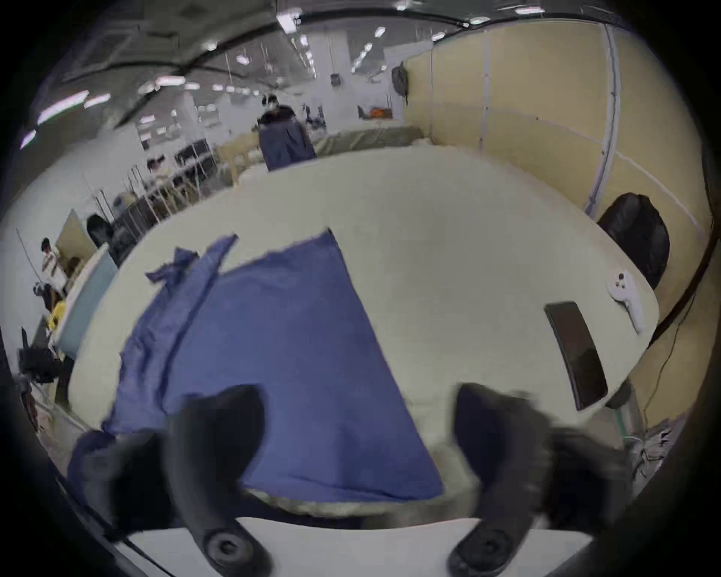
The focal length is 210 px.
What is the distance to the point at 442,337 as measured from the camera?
0.797 ft

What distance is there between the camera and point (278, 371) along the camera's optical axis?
0.766 ft

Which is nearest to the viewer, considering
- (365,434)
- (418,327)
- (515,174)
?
(365,434)

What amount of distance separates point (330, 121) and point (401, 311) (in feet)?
22.077

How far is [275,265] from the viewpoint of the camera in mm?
379

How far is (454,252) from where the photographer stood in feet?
1.106

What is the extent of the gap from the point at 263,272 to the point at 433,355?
317 millimetres

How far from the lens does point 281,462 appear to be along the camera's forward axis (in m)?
0.161

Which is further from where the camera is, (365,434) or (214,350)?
(214,350)

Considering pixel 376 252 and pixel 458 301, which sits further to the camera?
pixel 376 252

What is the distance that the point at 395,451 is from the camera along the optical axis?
16.7 centimetres

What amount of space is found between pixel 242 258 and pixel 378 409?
0.406m

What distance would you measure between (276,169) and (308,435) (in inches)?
48.01

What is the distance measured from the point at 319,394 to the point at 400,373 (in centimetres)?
9.3

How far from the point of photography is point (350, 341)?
25.6 centimetres

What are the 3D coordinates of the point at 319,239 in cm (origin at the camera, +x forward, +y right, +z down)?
(41.0, -8.2, -9.9)

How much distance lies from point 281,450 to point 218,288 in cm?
32.5

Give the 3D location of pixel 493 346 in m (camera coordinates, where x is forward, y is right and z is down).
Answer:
(0.221, 0.161, 0.070)

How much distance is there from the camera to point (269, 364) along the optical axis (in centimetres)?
24.1

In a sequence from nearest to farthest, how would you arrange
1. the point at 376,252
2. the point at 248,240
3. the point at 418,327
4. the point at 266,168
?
the point at 418,327, the point at 376,252, the point at 248,240, the point at 266,168

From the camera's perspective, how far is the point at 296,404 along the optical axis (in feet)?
0.689

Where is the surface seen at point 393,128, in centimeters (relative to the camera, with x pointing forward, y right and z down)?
(157.4, 30.1, -147.0)
